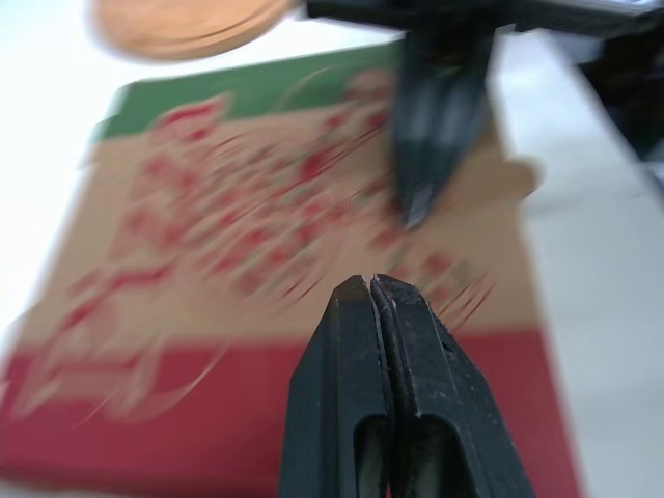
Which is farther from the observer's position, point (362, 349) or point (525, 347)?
point (525, 347)

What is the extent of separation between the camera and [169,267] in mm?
165

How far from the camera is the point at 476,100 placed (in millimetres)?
136

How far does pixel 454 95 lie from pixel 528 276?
0.210 feet

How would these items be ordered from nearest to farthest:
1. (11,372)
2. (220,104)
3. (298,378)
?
(298,378) < (11,372) < (220,104)

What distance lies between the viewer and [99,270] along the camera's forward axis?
0.580 feet

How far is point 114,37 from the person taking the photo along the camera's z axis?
340mm

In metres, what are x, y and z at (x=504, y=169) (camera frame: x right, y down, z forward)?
(0.065, -0.030, 0.156)

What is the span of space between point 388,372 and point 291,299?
0.081m

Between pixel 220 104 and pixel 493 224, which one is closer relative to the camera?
pixel 493 224

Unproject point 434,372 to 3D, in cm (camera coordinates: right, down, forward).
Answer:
(1.5, 1.9, 6.3)

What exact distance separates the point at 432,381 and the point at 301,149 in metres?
0.139

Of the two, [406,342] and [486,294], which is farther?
[486,294]

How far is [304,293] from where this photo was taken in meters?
0.143

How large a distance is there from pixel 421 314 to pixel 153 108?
0.216 metres

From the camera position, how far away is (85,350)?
0.155 m

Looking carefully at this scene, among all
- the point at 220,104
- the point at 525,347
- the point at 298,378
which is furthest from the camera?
the point at 220,104

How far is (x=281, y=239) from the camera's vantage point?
0.158 m

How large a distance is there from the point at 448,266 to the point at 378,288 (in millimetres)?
61

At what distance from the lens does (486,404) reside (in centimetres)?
6.1

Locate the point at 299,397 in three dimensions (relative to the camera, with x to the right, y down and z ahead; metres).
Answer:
(-0.005, 0.023, 0.064)

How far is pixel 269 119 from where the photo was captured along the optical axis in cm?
19.8

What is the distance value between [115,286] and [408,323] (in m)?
0.142
